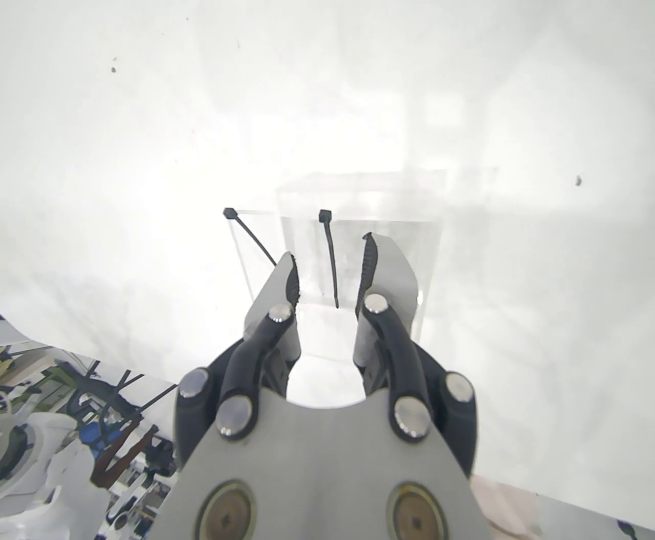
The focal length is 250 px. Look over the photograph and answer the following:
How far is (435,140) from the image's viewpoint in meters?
0.106

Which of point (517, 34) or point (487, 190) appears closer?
point (517, 34)

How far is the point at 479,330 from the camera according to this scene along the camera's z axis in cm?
14.9

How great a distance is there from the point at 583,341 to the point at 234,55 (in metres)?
0.242

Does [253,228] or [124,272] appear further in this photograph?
[124,272]

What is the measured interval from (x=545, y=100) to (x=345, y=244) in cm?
10.6

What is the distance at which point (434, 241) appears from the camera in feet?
0.424

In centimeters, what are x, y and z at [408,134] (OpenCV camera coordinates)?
(3.6, -5.7, 10.8)

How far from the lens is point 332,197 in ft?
0.435

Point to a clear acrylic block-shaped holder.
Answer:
(409,205)

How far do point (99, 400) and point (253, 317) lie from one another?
97.92 inches

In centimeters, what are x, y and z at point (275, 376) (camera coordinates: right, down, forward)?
(-1.8, 3.9, 7.5)

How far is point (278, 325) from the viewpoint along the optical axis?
0.082 meters

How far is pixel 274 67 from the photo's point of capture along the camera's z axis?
0.108 m

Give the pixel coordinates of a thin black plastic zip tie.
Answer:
(330, 255)

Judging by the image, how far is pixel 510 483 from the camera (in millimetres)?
220

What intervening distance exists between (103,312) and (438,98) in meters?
0.422

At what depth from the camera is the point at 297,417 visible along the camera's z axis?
0.057 metres

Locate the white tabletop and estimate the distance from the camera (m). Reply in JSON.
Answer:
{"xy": [154, 128], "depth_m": 0.142}

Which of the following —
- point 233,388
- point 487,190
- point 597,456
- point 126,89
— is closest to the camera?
point 233,388
